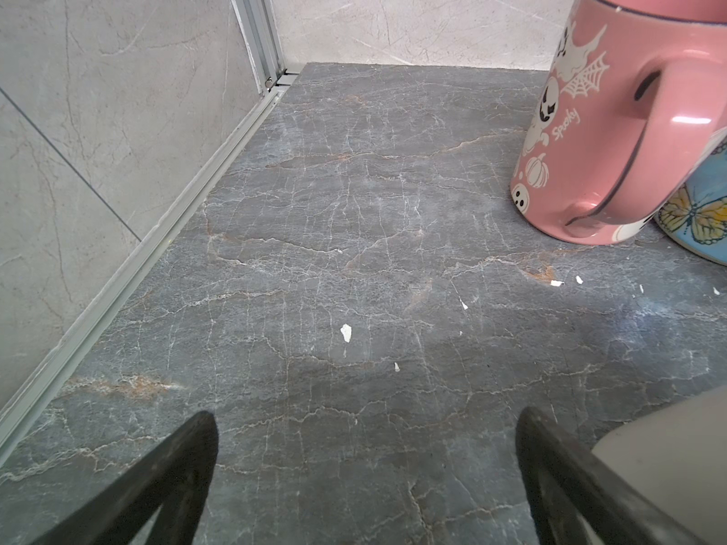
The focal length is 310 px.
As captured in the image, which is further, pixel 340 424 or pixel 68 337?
pixel 68 337

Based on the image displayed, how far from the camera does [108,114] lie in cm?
25.0

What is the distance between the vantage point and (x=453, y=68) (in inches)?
13.63

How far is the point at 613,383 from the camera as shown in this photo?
153mm

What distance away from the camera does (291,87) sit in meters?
0.351

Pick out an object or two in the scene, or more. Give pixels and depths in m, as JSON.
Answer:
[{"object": "pink mug", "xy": [615, 132], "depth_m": 0.136}]

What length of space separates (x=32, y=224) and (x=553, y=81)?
13.57 inches

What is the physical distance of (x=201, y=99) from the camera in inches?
13.26

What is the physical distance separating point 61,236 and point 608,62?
355 millimetres

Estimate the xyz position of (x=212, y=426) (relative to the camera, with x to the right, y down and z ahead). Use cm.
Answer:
(-4.6, 4.4, 9.6)

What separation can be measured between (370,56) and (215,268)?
1.109 feet

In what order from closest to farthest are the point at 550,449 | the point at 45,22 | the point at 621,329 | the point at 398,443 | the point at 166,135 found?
the point at 550,449, the point at 398,443, the point at 621,329, the point at 45,22, the point at 166,135

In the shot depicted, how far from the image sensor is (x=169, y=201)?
0.320 metres

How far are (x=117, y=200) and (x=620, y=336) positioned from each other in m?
0.381

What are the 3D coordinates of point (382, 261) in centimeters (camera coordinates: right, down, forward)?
(1.3, -0.8, 20.4)

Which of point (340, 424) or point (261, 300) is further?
point (261, 300)

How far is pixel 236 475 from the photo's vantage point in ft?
0.477

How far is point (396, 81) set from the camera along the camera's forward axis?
1.110 ft
